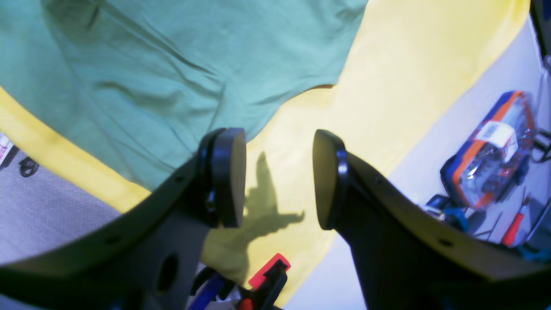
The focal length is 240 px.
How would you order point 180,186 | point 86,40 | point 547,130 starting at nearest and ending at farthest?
point 180,186 → point 86,40 → point 547,130

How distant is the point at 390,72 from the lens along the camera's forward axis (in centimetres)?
29.7

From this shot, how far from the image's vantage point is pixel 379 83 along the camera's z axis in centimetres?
29.7

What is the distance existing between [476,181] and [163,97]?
0.467 meters

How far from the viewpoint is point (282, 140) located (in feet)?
0.888

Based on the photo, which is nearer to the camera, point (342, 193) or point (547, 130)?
point (342, 193)

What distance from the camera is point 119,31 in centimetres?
19.0

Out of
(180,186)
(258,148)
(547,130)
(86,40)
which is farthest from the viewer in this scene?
(547,130)

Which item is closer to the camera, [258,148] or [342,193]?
[342,193]

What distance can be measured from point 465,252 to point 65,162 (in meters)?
0.278

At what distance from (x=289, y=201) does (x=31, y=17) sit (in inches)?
11.22

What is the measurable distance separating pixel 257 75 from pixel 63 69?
6.30 inches

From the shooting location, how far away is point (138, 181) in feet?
0.756

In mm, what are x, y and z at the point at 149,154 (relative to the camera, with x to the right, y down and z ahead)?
(-121, -1, 225)

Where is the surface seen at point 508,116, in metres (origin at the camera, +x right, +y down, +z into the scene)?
(0.364, -0.060, 0.366)

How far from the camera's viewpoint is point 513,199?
1.613 feet

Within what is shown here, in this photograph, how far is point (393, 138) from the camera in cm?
33.1

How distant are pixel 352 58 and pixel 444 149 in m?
0.233

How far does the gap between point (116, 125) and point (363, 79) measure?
0.268m

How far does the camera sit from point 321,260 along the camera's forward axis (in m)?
0.339

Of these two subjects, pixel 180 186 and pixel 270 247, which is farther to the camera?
pixel 270 247

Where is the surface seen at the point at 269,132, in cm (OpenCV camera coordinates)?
(-0.7, -2.5, 26.2)

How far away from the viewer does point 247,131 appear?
9.80 inches
